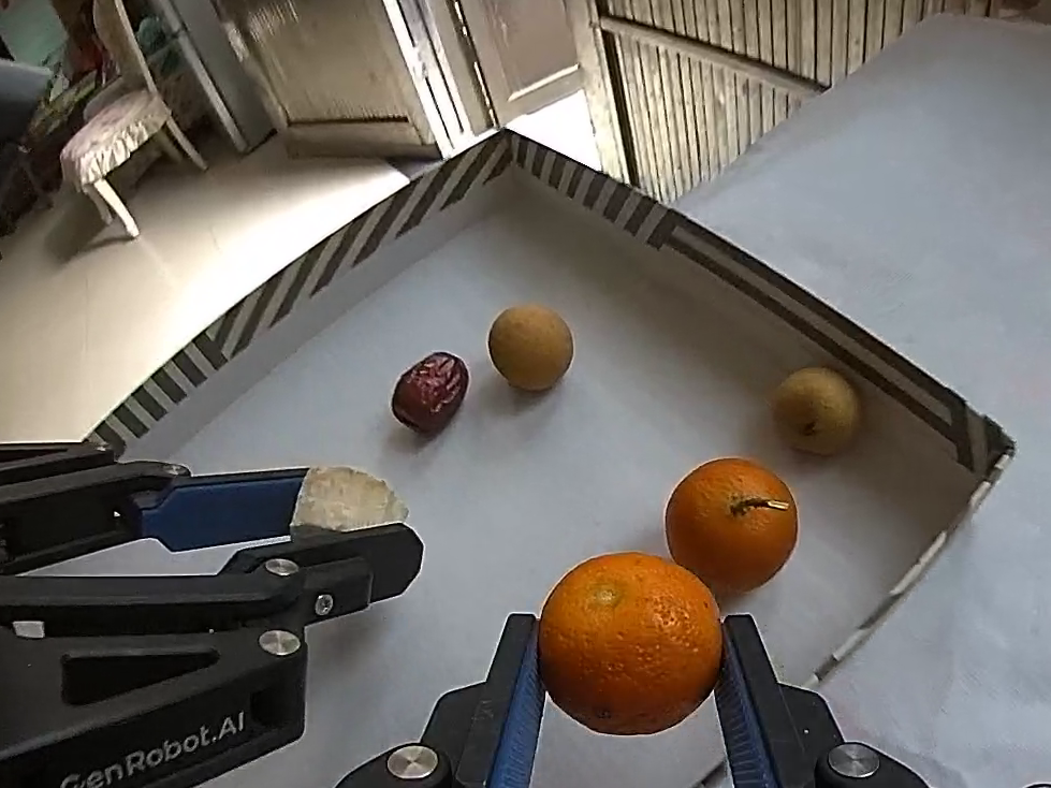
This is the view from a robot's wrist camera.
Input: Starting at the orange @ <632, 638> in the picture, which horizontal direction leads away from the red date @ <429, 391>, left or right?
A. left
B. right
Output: B
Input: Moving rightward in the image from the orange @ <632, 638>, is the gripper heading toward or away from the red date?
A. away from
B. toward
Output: A
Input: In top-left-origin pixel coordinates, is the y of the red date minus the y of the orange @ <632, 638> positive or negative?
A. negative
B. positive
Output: A
